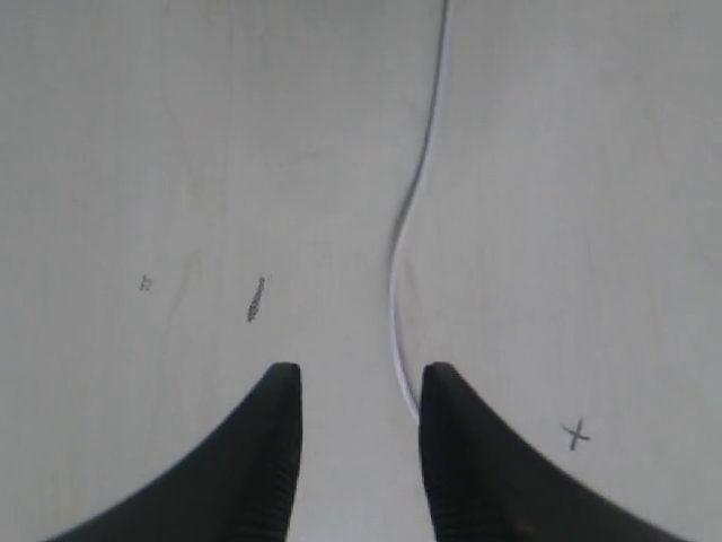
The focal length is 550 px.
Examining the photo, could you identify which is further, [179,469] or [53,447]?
[53,447]

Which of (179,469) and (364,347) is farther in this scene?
(364,347)

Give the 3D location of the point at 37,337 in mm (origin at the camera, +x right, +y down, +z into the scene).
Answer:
(-98, 27, 171)

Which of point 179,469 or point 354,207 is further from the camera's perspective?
point 354,207

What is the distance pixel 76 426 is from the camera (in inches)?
6.86

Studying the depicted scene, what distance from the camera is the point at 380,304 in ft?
0.57

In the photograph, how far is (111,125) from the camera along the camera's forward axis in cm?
16.6

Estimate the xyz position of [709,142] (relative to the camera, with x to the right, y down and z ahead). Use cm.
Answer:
(11.0, -3.3, 17.6)

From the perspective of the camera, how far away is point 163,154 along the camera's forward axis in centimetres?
16.8

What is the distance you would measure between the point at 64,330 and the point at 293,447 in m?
0.10

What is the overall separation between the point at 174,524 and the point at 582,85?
163 millimetres

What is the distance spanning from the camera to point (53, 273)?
0.17 metres

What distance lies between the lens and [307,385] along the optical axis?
17.6 centimetres

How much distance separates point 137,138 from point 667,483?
20.1 cm

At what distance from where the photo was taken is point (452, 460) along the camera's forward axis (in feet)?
0.30

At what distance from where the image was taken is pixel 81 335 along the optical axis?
0.564ft

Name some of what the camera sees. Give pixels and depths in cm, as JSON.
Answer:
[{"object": "small pen cross", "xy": [575, 435], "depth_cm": 18.2}]

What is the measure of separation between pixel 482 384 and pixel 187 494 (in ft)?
0.41
